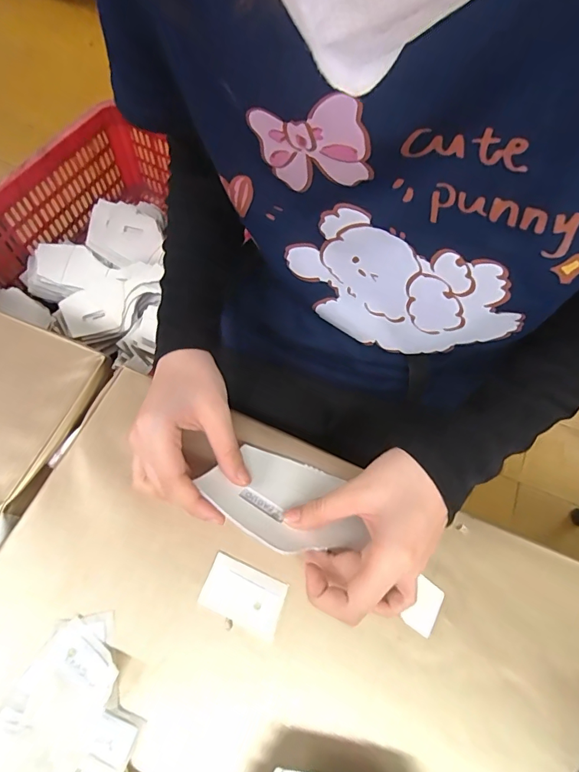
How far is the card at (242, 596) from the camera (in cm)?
31.1
